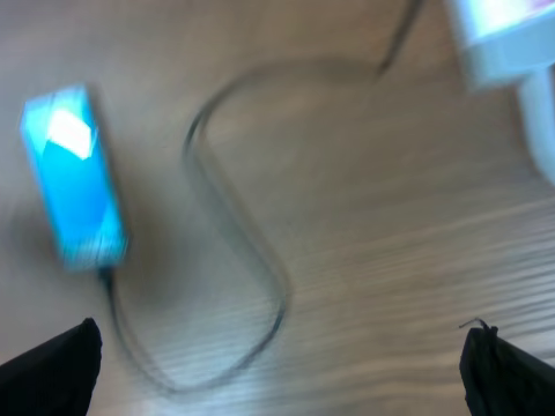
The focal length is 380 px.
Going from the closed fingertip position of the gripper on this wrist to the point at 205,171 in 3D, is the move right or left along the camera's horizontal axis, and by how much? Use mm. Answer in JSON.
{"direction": "left", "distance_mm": 62}

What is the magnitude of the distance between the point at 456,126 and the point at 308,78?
11.6 centimetres

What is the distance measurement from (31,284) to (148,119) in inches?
8.31

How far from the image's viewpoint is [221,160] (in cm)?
31.2

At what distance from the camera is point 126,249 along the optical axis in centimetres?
34.5

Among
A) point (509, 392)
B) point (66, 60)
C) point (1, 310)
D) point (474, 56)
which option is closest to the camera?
point (509, 392)

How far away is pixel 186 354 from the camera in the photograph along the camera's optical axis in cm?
35.5

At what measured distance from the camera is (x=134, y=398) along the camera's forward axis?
0.376m

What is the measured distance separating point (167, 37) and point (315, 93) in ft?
0.422

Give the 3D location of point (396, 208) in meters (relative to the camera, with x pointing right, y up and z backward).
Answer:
(0.093, 0.000, -0.293)

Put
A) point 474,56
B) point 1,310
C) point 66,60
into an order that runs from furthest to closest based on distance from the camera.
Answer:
point 1,310 > point 66,60 > point 474,56

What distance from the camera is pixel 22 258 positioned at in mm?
370

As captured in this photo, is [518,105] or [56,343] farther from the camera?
[518,105]

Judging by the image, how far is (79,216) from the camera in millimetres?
342

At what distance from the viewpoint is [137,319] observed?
1.174 ft

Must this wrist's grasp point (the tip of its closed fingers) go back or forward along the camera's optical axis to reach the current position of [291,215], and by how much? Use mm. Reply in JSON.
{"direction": "forward", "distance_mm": 215}

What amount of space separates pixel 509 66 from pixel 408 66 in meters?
0.065

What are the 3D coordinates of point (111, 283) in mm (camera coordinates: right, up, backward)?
(-157, -72, -355)

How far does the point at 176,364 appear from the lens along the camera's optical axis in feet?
1.180

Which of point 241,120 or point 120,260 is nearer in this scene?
point 241,120

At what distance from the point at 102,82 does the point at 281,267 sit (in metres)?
0.220

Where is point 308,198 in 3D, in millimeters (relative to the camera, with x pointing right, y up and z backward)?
(25, 8, -304)

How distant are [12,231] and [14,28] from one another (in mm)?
187

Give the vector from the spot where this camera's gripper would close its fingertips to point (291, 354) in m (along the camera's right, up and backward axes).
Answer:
(0.012, -0.096, -0.239)

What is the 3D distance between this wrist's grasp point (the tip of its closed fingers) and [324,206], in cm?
21.5

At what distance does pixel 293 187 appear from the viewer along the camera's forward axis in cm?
30.5

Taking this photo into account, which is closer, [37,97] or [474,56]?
[474,56]
